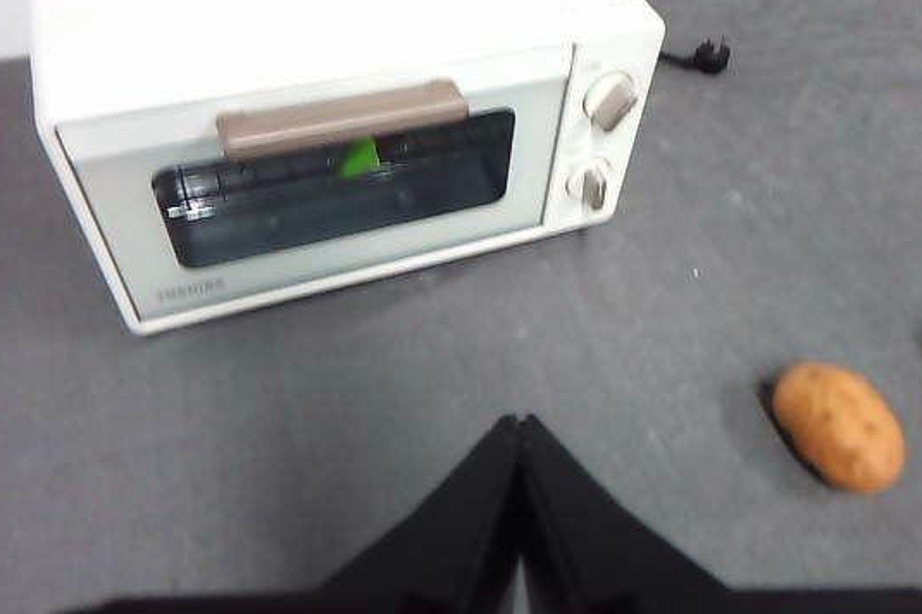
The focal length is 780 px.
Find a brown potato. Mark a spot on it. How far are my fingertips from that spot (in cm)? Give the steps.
Where the fingertips would meet: at (524, 471), depth: about 12.3 cm
Brown potato: at (836, 419), depth: about 50.4 cm
Ahead = object depth - fingertip depth = 50.4 - 12.3 = 38.1 cm
Right of the fingertips: about 20.3 cm
Down from the fingertips: about 5.8 cm
Straight-line distance = sqrt(ahead^2 + right^2 + down^2) = sqrt(38.1^2 + 20.3^2 + 5.8^2) = 43.6 cm
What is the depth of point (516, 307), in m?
0.60
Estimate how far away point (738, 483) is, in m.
0.53
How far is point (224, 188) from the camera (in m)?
0.46
